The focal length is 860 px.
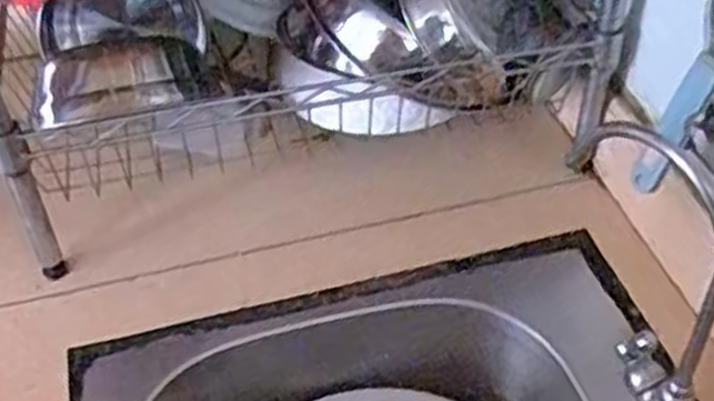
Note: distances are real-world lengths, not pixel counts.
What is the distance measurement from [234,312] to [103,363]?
0.10 m

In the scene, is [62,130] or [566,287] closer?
[62,130]

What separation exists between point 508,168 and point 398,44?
149 mm

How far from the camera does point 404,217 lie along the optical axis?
73.2 cm

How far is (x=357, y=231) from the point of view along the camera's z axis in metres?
0.72

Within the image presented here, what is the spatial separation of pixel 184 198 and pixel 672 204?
408mm

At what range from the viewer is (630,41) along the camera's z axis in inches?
26.97

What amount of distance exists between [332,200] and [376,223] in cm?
4.4

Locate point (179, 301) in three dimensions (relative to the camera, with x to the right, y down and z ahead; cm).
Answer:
(-14.0, 7.9, 68.5)

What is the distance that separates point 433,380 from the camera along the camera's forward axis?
684 mm

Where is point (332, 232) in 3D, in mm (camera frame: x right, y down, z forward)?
(-20, 27, 724)

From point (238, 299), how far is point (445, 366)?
0.558 ft

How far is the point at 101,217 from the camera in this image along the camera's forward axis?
0.72 metres

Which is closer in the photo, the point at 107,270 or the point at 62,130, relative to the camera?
the point at 62,130

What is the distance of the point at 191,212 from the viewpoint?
0.74 meters

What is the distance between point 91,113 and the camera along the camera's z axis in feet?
2.02

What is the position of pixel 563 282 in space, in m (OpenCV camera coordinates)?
(0.169, 0.067, 0.712)

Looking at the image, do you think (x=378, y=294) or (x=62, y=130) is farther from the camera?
(x=378, y=294)

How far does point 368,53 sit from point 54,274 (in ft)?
1.03

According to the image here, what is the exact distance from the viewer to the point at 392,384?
2.271ft

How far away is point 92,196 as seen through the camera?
702 millimetres
